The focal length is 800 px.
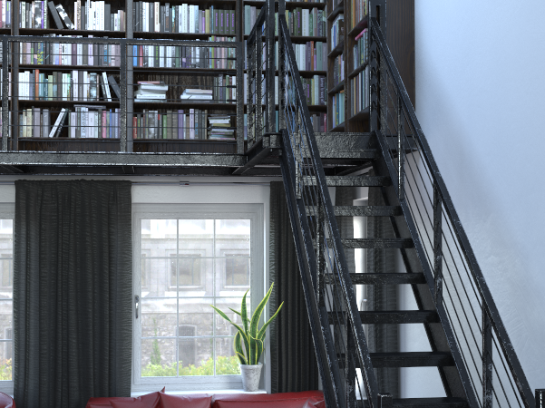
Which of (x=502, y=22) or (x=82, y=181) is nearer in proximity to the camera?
(x=502, y=22)

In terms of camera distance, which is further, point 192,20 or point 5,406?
point 192,20

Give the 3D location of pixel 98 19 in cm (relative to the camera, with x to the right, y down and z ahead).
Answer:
(-141, -149, 648)

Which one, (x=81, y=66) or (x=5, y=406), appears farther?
(x=81, y=66)

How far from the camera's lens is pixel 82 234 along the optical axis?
21.4 ft

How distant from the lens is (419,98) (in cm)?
495

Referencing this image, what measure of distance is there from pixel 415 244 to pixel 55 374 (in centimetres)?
362

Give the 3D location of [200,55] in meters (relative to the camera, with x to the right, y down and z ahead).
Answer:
(-0.59, -1.21, 6.59)

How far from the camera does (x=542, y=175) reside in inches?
134

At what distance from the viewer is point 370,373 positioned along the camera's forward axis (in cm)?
289

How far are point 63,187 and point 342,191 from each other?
2268 millimetres

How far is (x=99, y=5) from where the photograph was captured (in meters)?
6.49

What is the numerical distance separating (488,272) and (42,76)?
4027 mm

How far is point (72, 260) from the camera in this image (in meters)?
6.49

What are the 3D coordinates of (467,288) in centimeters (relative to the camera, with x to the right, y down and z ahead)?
(101, 44, 419)

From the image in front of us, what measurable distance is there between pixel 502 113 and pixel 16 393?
4.53 meters

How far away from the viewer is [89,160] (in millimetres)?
5764

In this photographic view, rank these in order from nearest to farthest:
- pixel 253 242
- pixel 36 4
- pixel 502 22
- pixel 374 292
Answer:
pixel 502 22
pixel 374 292
pixel 36 4
pixel 253 242

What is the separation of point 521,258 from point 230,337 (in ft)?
12.3

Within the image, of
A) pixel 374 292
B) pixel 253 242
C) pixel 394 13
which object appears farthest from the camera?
pixel 253 242

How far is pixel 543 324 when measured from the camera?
11.1 feet

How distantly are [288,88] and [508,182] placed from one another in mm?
3231

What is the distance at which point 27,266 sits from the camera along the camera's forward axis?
6449mm
